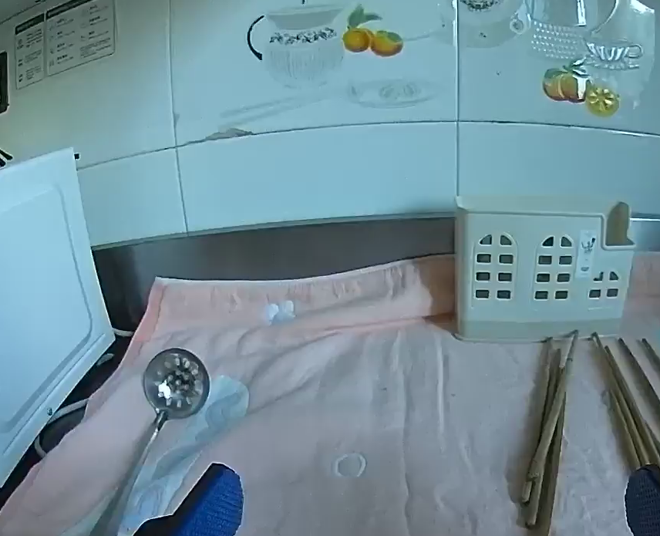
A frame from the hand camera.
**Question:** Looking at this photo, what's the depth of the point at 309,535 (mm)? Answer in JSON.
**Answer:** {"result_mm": 269}

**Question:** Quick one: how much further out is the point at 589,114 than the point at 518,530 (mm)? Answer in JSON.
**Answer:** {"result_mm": 238}

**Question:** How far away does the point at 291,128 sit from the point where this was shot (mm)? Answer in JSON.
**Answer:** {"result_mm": 528}

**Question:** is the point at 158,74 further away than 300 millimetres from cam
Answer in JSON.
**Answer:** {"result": true}

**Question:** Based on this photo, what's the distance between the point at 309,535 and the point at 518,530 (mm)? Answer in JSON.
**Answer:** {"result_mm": 134}

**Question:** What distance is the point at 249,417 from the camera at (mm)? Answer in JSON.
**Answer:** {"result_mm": 391}

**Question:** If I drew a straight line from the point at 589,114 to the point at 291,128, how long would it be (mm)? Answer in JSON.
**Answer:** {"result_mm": 346}

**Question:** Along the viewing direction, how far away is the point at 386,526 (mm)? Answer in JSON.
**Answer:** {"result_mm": 269}

